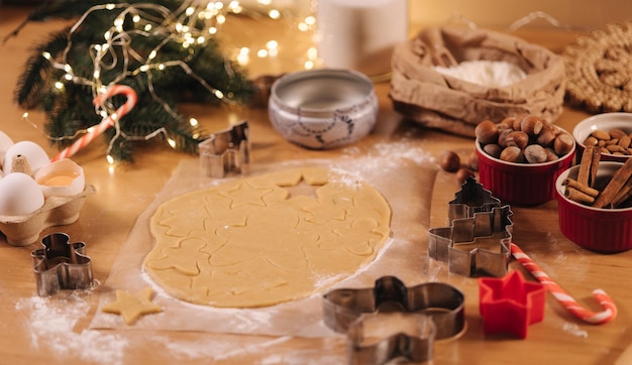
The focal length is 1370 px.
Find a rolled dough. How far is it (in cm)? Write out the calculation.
Pixel: (267, 238)
Opposite edges: (145, 260), (390, 214)
Span in the image = sqrt((390 - 145)**2 + (260 - 214)**2) = 249 px
Actual span ~ 22.1 cm
Distance = focal length * actual span / span in the image = 1370 * 22.1 / 249 = 121.6 cm
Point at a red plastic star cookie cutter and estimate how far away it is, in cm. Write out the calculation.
Pixel: (510, 303)
Opposite edges: (479, 301), (543, 307)
Span in the image = sqrt((543 - 479)**2 + (307 - 301)**2) = 64 px
Actual span ~ 5.2 cm
Distance = focal length * actual span / span in the image = 1370 * 5.2 / 64 = 111.3 cm
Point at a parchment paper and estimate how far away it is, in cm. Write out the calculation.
Pixel: (296, 313)
Opposite edges: (99, 307), (429, 210)
Span in the image = sqrt((429 - 99)**2 + (307 - 210)**2) = 344 px
Actual span ~ 29.7 cm
Distance = focal length * actual span / span in the image = 1370 * 29.7 / 344 = 118.3 cm
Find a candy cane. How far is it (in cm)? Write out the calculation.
Pixel: (565, 296)
Opposite edges: (511, 252), (611, 320)
Span in the image = sqrt((611 - 511)**2 + (320 - 252)**2) = 121 px
Actual span ~ 9.8 cm
Distance = focal length * actual span / span in the image = 1370 * 9.8 / 121 = 111.0 cm
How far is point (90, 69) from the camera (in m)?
1.429
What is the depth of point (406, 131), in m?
1.402
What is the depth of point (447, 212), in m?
1.238
